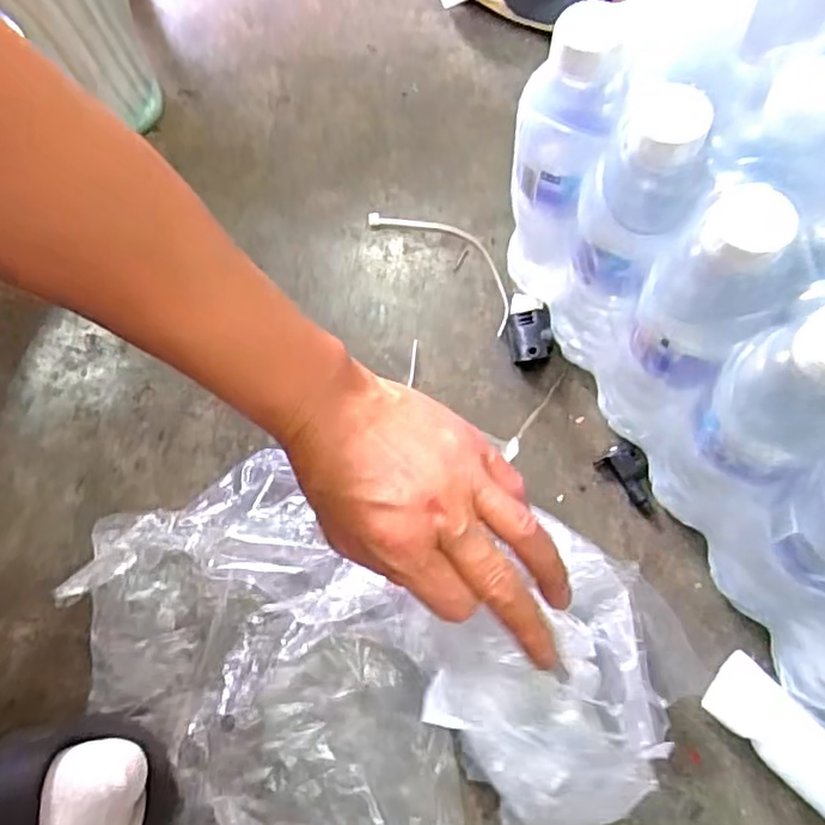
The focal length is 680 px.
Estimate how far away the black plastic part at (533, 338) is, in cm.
49.1
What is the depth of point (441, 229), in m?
0.519
